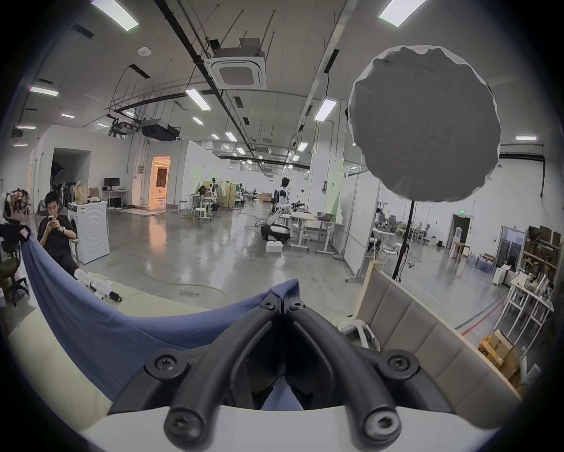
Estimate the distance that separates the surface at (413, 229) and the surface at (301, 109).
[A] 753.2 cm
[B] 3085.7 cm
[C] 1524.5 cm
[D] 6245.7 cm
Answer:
[A]
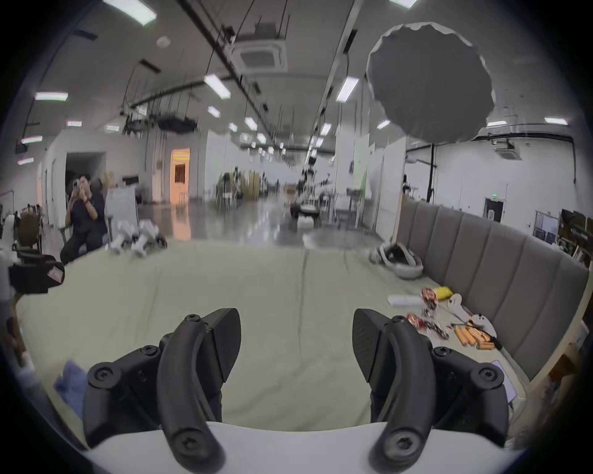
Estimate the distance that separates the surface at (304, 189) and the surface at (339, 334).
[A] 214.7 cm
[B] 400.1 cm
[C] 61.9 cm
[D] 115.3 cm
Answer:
[B]
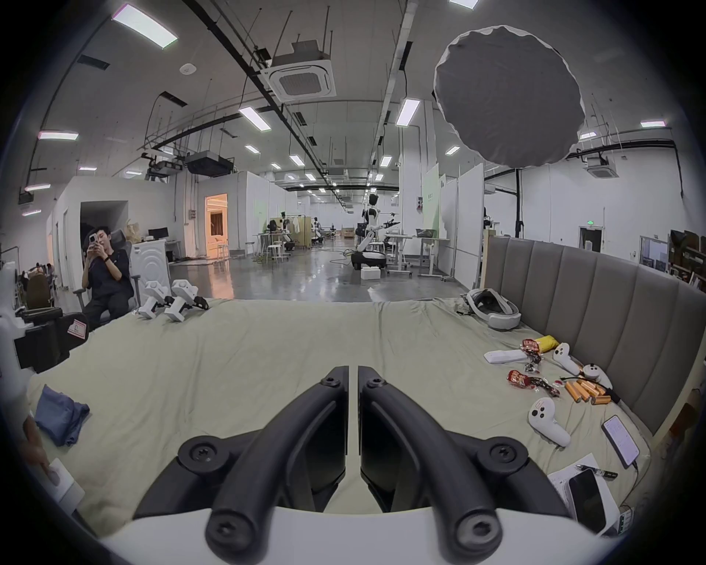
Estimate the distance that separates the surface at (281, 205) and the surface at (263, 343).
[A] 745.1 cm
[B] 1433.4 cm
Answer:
[A]
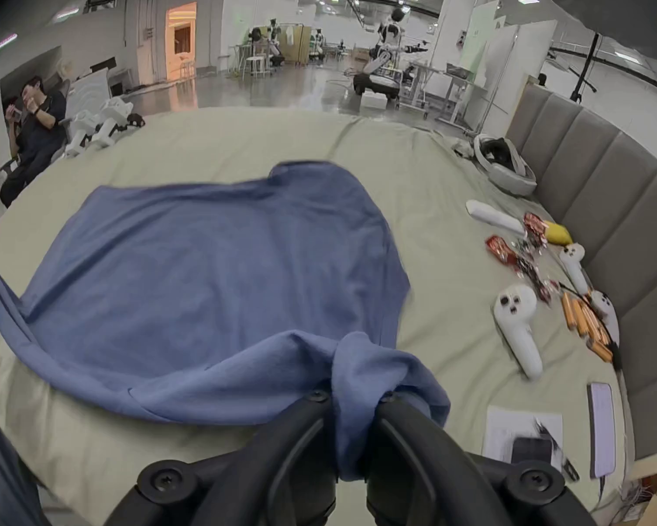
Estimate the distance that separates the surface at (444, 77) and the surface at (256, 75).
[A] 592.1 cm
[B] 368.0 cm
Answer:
[B]
